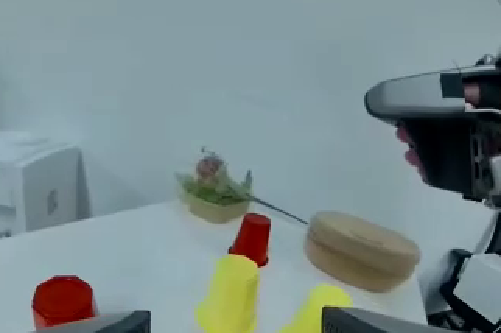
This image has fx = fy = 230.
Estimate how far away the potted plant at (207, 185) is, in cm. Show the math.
Physical size ≈ 17.0 cm
Edge pixels: (185, 174), (248, 205)
Size in pixels = √((248 − 185)² + (205 − 174)²) = 70 px
Depth = focal length × physical size / size in pixels = 230 × 17.0 / 70 = 55.9 cm
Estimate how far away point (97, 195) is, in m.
0.713
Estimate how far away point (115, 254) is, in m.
0.339
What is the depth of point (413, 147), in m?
0.178
